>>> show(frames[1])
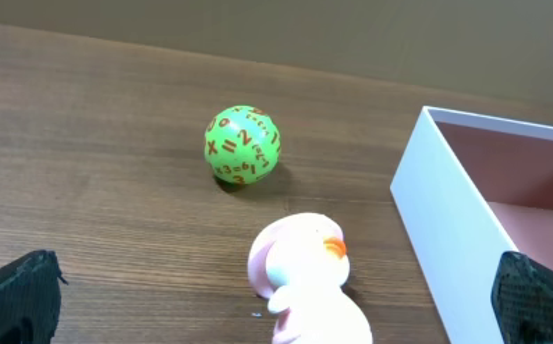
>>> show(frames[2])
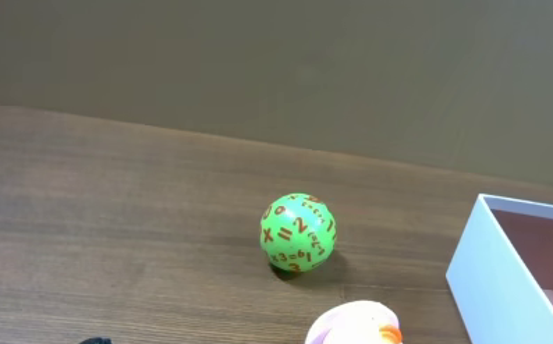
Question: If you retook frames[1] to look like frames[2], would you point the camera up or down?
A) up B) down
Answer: A

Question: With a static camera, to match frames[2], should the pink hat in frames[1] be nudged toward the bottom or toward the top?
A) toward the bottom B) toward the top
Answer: A

